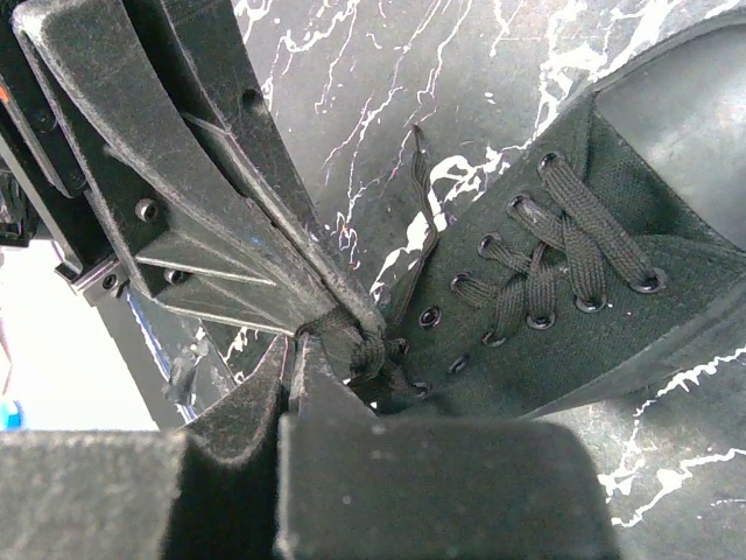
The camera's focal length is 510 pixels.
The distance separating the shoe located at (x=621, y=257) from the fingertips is 0.098 meters.
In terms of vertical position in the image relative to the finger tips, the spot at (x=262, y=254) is further up.
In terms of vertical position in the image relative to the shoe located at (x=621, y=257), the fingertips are further down.
